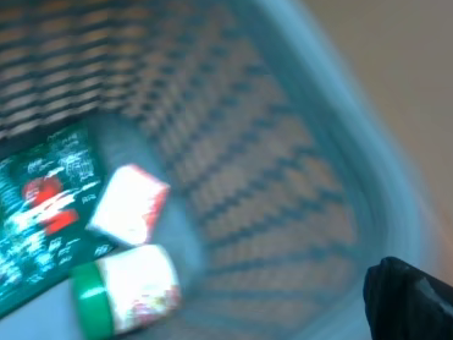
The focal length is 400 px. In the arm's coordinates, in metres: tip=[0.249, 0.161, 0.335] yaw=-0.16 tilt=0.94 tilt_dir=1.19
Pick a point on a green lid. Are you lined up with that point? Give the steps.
Green lid: pixel (94, 313)
Spot straight below the gripper: (89, 313)
Error right in the image ≈ 0.004 m
Error up in the image ≈ 0.000 m
Image right, in the arm's axes = (cos(yaw), sin(yaw)) = (cos(-0.16), sin(-0.16)) = (0.987, -0.159)
Image up, in the arm's axes = (-sin(yaw), cos(yaw)) = (0.159, 0.987)
Move = error right · image right + error up · image up = 0.004 · (0.987, -0.159) + 0.000 · (0.159, 0.987) = (0.004, -0.001) m
Target = tip + move = (0.249, 0.161) + (0.004, -0.001) = (0.253, 0.160) m
Distance to move = √(0.004² + (-0.001)²) = 0.004 m
Lined up (within 0.02 m)? 0.004 < 0.02, so yes
